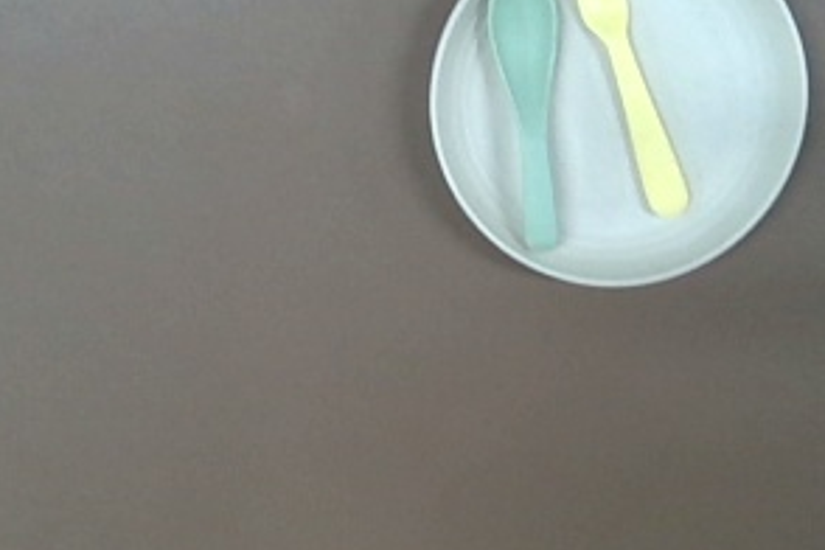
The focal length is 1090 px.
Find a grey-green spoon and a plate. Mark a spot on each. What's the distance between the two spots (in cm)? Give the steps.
Grey-green spoon: at (523, 7), depth ≈ 54.8 cm
Plate: at (716, 37), depth ≈ 55.8 cm
Difference across the image ≈ 10.1 cm
Depth difference = 55.8 − 54.8 = 1.0 cm
Total distance = √(difference across the image² + depth difference²) = √(10.1² + 1.0²) = 10.1 cm
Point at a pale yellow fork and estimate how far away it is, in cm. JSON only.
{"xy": [604, 9], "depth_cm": 55.3}
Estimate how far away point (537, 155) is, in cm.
56.2
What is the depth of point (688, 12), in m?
0.556
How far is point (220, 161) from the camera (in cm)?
58.1
